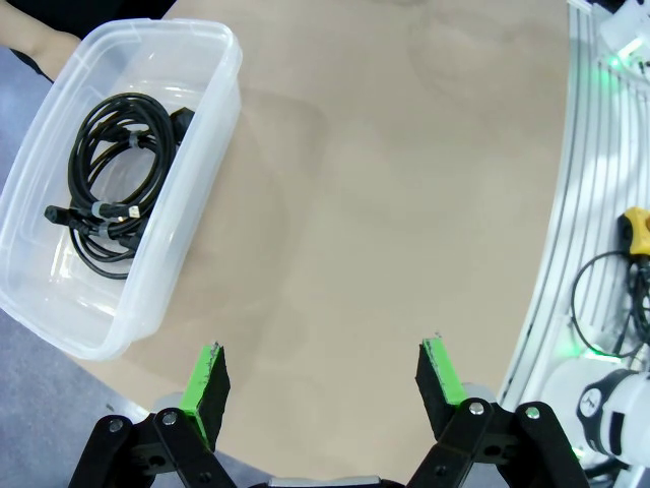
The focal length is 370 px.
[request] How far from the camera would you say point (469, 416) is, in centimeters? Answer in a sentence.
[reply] Point (469, 416) lies at roughly 9.0 centimeters from the camera.
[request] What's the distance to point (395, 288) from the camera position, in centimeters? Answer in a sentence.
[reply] Point (395, 288) is at a depth of 36.5 centimeters.
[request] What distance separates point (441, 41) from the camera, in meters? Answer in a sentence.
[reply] Point (441, 41) sits 0.420 meters from the camera.
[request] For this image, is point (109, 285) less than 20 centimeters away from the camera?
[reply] No
